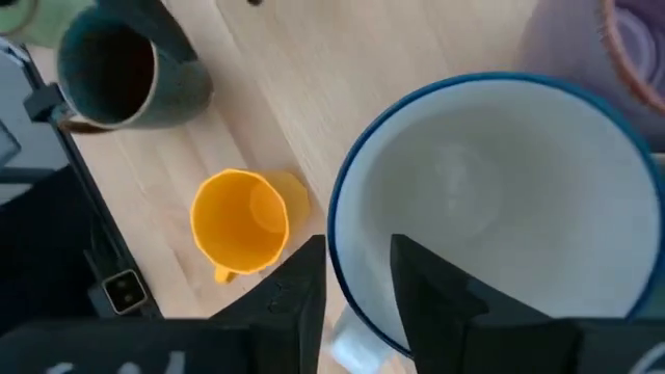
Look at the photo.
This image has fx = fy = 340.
### how far away is pixel (273, 130) from the camera in this shot
Tell me briefly.
36.4 centimeters.

### Say how far pixel (307, 102) is from pixel (495, 36). Tell me briefly.
~10.8 centimeters

### Report the depth value at pixel (495, 36). Tell me briefly.
That's 17.9 centimeters.

### For this photo, is pixel (238, 144) or pixel (307, 102) closer to the camera? Tell me briefly.
Pixel (307, 102) sits closer.

### What's the distance from my viewpoint to pixel (25, 75)? Tell me briefly.
Somewhere near 42.7 centimeters.

### Depth of pixel (63, 240) from the viewer? Tell me briefly.
The depth is 44.5 centimeters.

### Estimate how far pixel (154, 214) lies from pixel (63, 240) in the physical scene. Tell me briefly.
The distance is about 14.9 centimeters.

